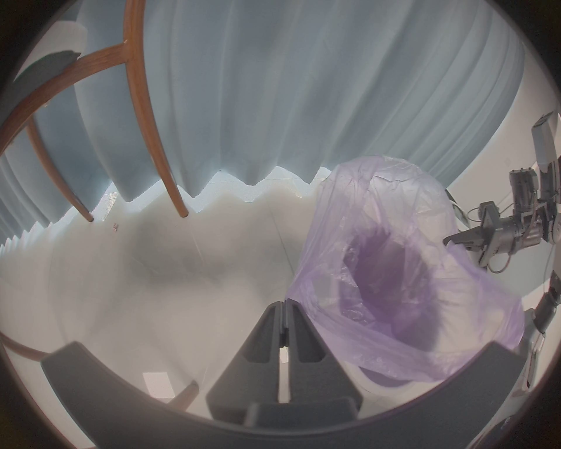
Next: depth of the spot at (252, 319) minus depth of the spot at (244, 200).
About -17.0 cm.
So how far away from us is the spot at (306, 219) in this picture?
About 49.0 cm.
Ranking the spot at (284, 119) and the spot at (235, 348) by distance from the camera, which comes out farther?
The spot at (284, 119).
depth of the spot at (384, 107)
About 34.6 cm.
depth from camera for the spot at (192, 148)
About 28.9 cm.
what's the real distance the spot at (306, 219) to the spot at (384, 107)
About 45.9 cm.
